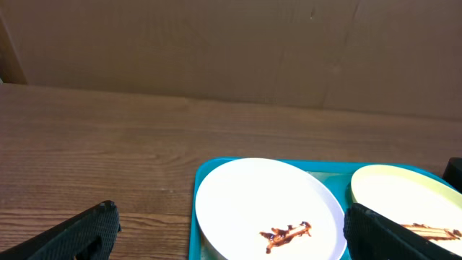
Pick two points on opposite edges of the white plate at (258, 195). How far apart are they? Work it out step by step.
True size ~ 18.5 cm
Opposite edges: (195, 209), (341, 209)
Size in the image = 341 - 195 = 146 px
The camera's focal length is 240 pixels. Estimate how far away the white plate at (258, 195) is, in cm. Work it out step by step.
Depth = focal length * true size / size in the image = 240 * 18.5 / 146 = 30.4 cm
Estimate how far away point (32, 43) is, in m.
0.547
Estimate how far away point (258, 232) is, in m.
0.277
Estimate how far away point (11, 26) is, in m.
0.528
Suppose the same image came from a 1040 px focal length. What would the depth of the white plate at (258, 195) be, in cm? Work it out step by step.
Depth = focal length * true size / size in the image = 1040 * 18.5 / 146 = 131.8 cm
